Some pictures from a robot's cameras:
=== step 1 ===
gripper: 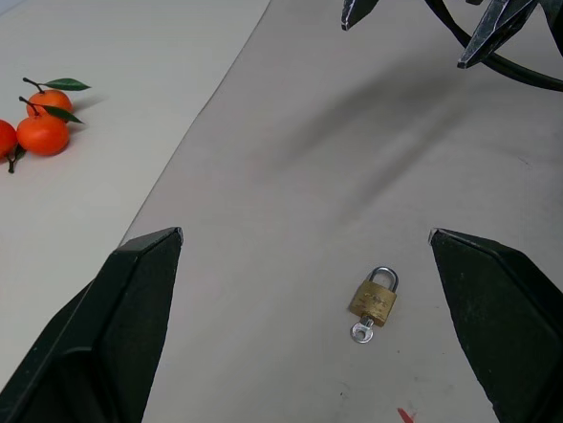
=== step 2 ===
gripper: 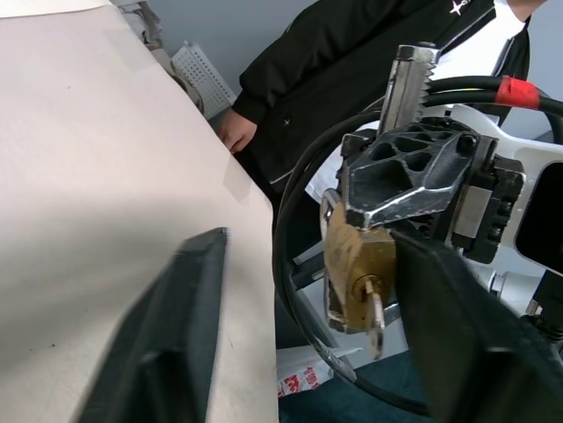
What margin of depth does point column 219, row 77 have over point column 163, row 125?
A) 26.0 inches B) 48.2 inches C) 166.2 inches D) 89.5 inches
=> A)
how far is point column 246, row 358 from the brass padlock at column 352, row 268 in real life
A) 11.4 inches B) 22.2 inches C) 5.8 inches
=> A)
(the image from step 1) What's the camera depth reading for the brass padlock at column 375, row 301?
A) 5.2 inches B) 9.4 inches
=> B)
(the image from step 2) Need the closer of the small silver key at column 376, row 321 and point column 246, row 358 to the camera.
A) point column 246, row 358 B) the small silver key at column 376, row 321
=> B)
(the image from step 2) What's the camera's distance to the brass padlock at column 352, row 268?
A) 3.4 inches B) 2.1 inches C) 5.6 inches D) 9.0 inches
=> A)
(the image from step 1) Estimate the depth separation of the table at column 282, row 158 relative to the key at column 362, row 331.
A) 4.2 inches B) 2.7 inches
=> A)
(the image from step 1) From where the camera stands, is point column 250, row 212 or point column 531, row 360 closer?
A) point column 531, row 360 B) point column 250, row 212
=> A)
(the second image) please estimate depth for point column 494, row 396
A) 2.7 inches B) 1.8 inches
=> A)
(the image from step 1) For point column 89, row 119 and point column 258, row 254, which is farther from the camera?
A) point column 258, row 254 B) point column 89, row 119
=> B)
